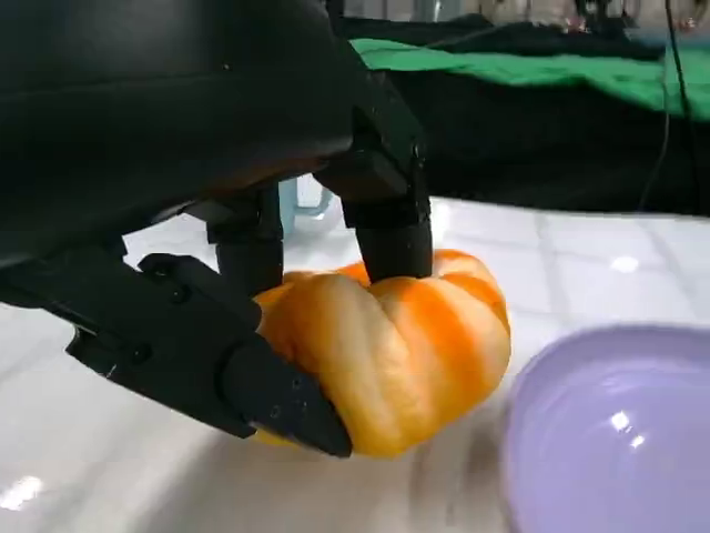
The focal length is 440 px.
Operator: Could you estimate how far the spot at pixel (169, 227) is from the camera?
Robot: 13.9 inches
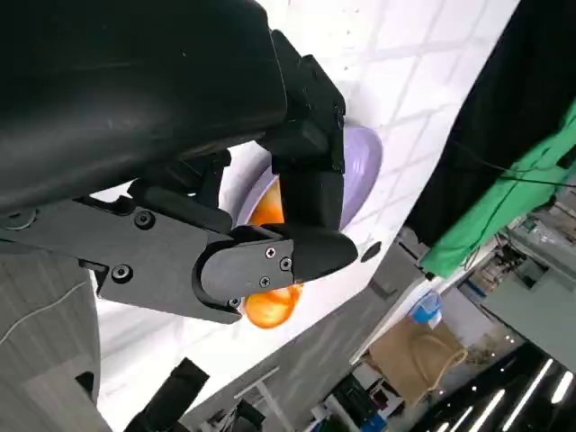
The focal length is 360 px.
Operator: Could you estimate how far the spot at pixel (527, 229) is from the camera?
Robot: 56.1 inches
